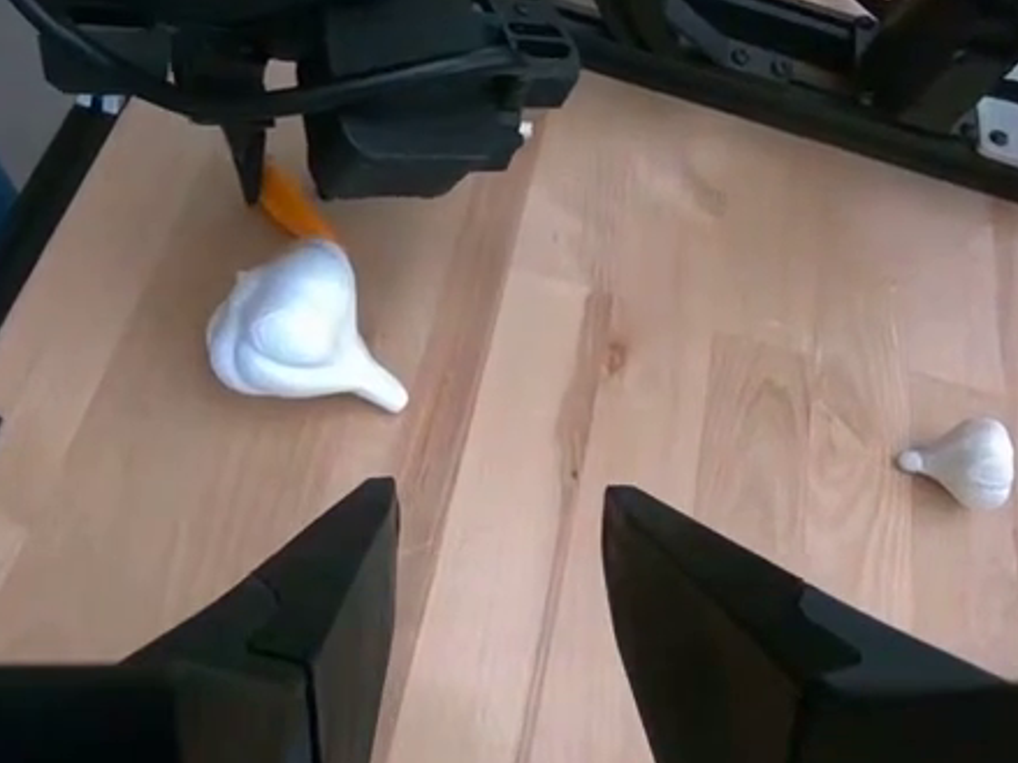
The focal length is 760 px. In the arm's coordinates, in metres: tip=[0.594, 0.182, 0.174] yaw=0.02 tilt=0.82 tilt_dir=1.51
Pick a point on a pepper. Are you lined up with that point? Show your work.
Pepper: pixel (291, 200)
Spot straight below the gripper: (421, 652)
Error right in the picture ≈ -0.058 m
Error up in the picture ≈ 0.178 m
Picture right, in the arm's axes = (cos(yaw), sin(yaw)) = (cos(0.02), sin(0.02)) = (1.000, 0.020)
Picture up, in the arm's axes = (-sin(yaw), cos(yaw)) = (-0.020, 1.000)
Move = error right × picture right + error up × picture up = -0.058 × (1.000, 0.020) + 0.178 × (-0.020, 1.000) = (-0.062, 0.177) m
New position = tip + move = (0.594, 0.182) + (-0.062, 0.177) = (0.532, 0.359) m
Length of the move = √((-0.062)² + 0.177²) = 0.188 m
Lined up (within 0.02 m)? 0.188 ≥ 0.02, so no
